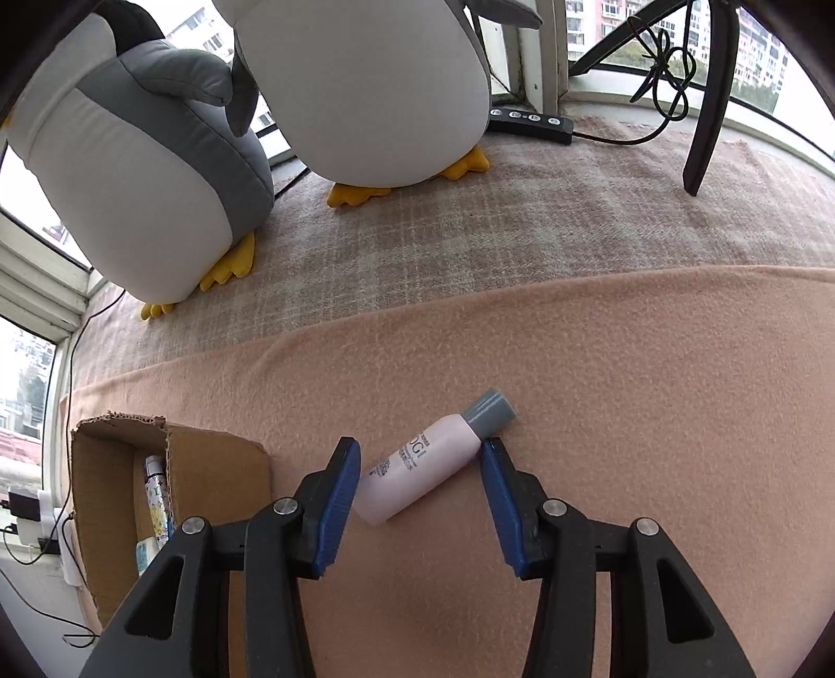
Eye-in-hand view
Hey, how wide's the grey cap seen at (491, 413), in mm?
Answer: 17 mm
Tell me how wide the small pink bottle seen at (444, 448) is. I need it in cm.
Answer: 1.9 cm
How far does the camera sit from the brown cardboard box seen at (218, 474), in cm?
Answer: 10.5 cm
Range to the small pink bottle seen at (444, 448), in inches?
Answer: 4.5 in
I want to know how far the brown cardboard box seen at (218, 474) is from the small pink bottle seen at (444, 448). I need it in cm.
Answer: 9.1 cm
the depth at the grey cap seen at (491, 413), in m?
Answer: 0.118 m
